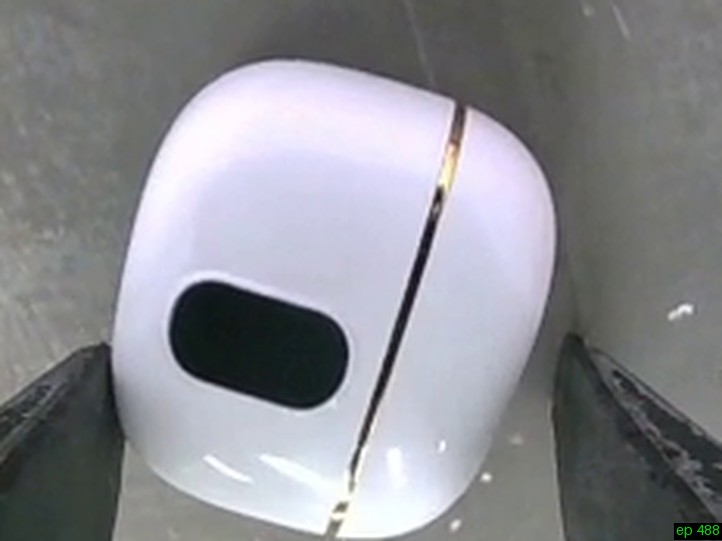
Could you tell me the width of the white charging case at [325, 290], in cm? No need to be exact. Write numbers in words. four centimetres
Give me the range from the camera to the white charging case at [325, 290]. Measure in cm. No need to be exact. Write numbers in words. thirteen centimetres
